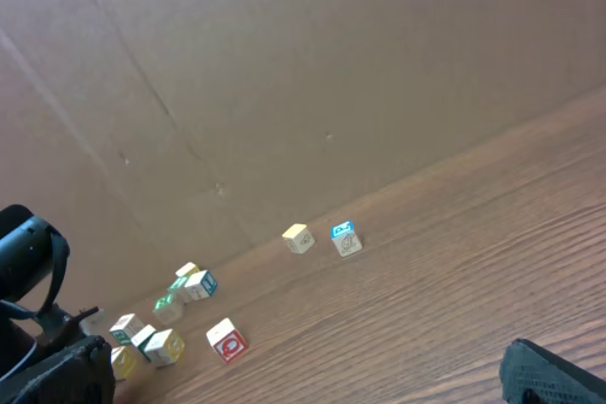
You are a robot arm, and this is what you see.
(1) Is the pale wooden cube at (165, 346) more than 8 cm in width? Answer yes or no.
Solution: No
